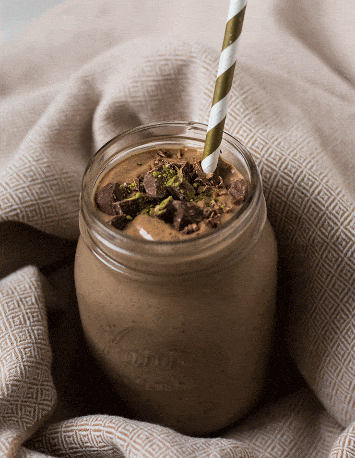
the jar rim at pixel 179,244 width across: 7.1 centimetres
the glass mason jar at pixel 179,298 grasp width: 8.0 centimetres
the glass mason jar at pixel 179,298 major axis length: 12.9 centimetres
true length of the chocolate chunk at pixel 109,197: 1.3 centimetres
